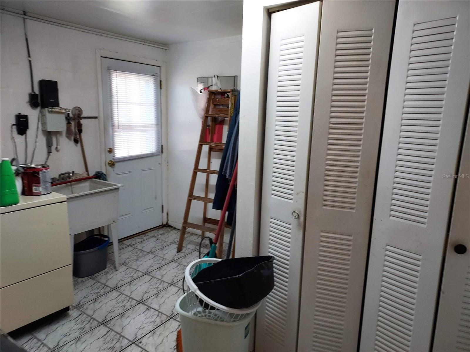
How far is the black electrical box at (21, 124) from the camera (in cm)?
279.4
